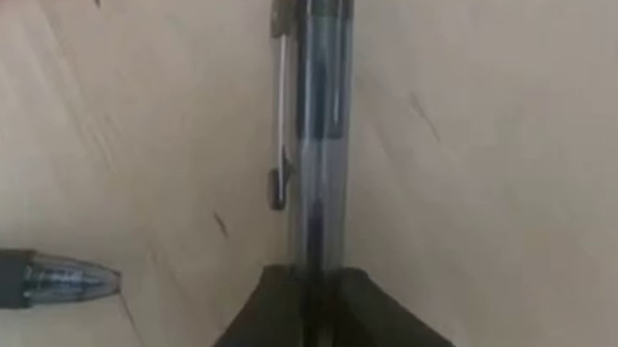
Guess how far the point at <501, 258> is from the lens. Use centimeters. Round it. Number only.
9

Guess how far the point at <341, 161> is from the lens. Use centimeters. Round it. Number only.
9

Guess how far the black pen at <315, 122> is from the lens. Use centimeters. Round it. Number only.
9

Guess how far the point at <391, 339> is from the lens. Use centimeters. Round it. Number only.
8

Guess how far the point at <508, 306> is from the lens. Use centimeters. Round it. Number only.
9

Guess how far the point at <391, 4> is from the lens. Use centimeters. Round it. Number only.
9

